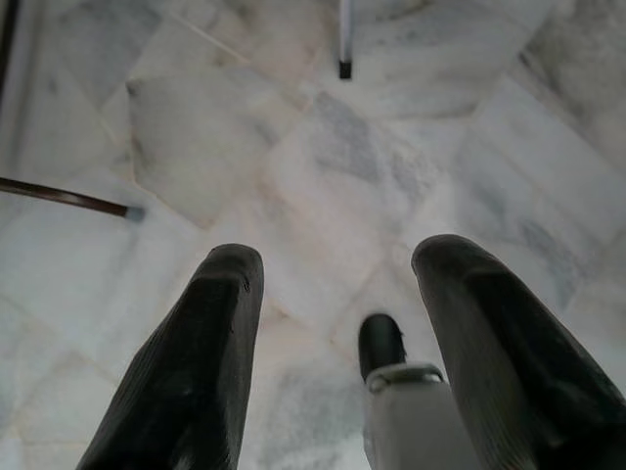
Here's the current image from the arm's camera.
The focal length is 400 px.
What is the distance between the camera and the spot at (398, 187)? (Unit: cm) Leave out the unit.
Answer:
67.9
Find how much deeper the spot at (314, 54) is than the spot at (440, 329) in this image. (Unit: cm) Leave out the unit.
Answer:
63.9
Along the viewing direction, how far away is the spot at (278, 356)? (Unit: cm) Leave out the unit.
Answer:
64.0
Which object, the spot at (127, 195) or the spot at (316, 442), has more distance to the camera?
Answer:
spot at (127, 195)
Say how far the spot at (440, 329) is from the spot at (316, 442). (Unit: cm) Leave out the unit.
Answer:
60.1
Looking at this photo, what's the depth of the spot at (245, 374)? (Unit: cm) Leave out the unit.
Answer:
7.8
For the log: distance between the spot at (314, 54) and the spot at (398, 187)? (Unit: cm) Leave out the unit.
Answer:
29.6
